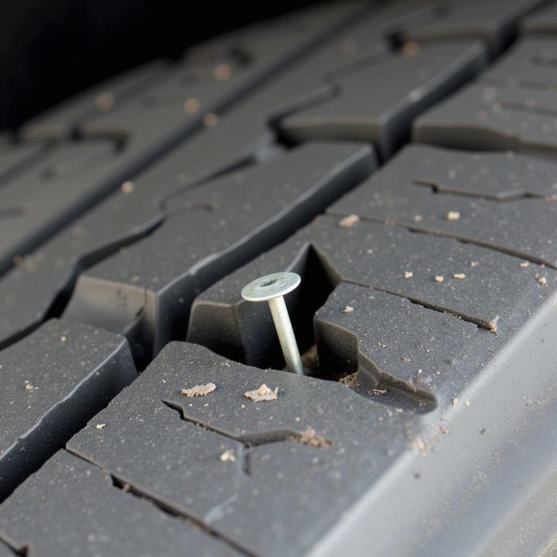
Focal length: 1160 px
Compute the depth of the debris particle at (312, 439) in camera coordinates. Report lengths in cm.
15.5 cm.
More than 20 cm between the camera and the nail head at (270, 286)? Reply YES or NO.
NO.
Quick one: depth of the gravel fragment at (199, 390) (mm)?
169 mm.
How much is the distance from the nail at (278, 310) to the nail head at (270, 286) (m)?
0.004 m.
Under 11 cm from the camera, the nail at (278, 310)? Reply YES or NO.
NO.
